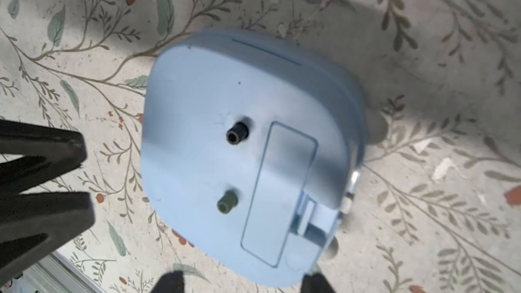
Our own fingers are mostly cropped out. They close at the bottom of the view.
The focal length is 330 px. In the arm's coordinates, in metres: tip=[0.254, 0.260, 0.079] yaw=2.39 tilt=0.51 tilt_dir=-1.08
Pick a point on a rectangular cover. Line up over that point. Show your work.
Rectangular cover: pixel (279, 193)
Where the gripper would land: (289, 223)
Gap right in the picture ≈ -0.004 m
Gap up in the picture ≈ 0.011 m
Picture right, in the arm's axes = (cos(yaw), sin(yaw)) = (cos(2.39), sin(2.39)) = (-0.731, 0.683)
Picture up, in the arm's axes = (-sin(yaw), cos(yaw)) = (-0.683, -0.731)
Move = gap right · picture right + gap up · picture up = -0.004 · (-0.731, 0.683) + 0.011 · (-0.683, -0.731) = (-0.005, -0.011) m
Goal = tip + move = (0.254, 0.260) + (-0.005, -0.011) = (0.249, 0.249) m
Length of the move = √((-0.005)² + (-0.011)²) = 0.012 m
Lined up already (within 0.02 m)? 0.012 < 0.02, so yes
